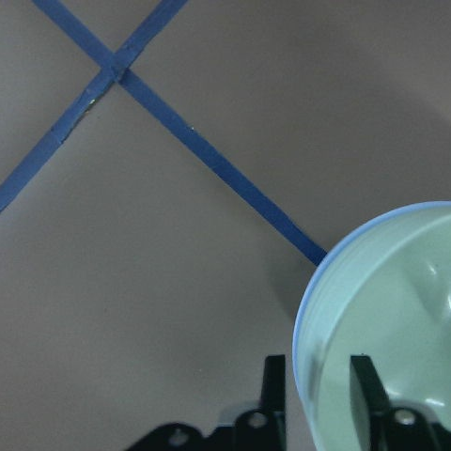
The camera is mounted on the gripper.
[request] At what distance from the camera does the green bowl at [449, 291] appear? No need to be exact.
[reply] 23 cm.
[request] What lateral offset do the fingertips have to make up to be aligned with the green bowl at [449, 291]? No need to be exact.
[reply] Right 8 cm.
